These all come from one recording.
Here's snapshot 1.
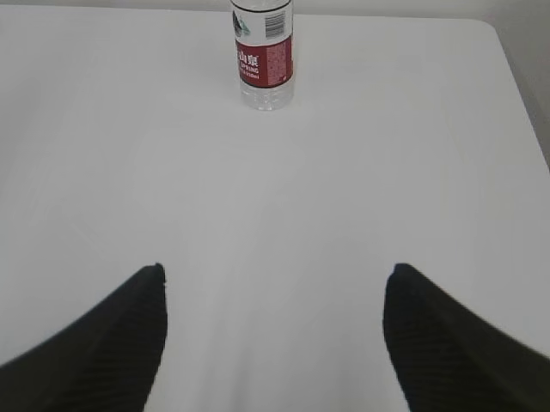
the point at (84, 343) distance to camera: 3.1 inches
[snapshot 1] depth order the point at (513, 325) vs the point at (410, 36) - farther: the point at (410, 36)
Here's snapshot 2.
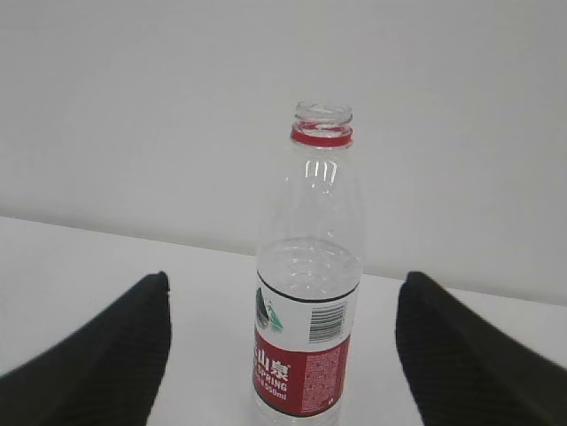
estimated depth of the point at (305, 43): 15.7 inches
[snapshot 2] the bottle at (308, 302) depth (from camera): 9.2 inches
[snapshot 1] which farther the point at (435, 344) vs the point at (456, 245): the point at (456, 245)
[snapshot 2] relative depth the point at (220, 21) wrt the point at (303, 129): 7.4 inches
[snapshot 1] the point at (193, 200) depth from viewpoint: 16.4 inches
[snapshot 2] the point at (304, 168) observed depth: 8.7 inches
